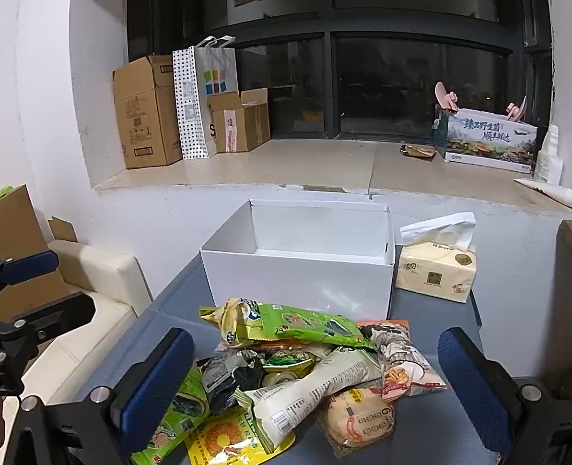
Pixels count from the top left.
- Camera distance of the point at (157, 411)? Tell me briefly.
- About 3.1 inches from the camera.
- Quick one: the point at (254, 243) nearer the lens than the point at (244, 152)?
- Yes
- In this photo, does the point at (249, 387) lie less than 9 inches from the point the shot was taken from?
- No
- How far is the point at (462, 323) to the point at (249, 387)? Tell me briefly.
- About 13.5 inches apart.
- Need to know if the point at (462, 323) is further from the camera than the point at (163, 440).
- Yes
